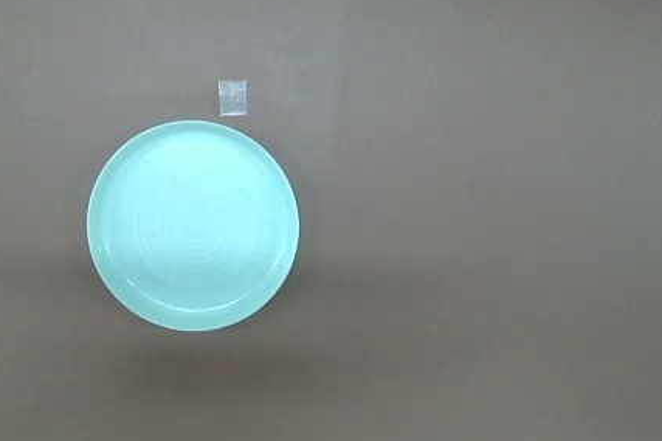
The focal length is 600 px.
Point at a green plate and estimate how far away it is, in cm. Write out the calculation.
Pixel: (193, 210)
Edges: (87, 225), (298, 225)
Size in the image = 298 - 87 = 211 px
Physical size: about 18.5 cm
Distance = focal length * physical size / size in the image = 600 * 18.5 / 211 = 52.6 cm
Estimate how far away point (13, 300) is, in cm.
54.9
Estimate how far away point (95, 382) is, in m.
0.562
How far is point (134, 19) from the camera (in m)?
0.510
